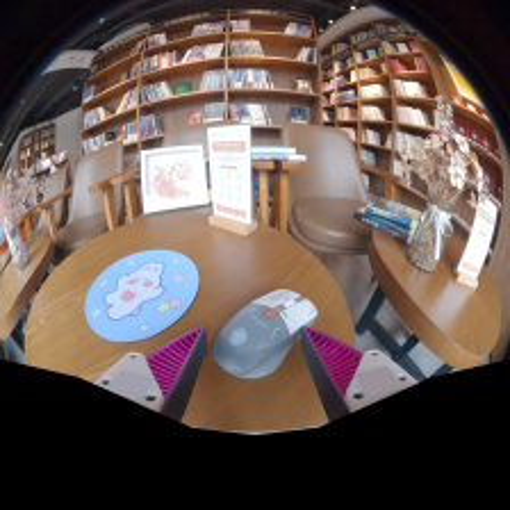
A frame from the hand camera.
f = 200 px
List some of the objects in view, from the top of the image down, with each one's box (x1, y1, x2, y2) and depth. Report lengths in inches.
- stacked book: [230, 102, 273, 125], 58.1 in
- stacked book: [139, 114, 162, 139], 55.6 in
- brown leather chair: [282, 123, 371, 255], 38.6 in
- white menu sign: [207, 125, 253, 223], 13.2 in
- white framed picture: [141, 146, 209, 214], 30.2 in
- stacked book: [250, 146, 307, 162], 25.9 in
- stacked book: [353, 194, 421, 244], 16.5 in
- blue round mouse pad: [84, 250, 200, 342], 9.9 in
- gray computer mouse: [212, 289, 319, 378], 6.9 in

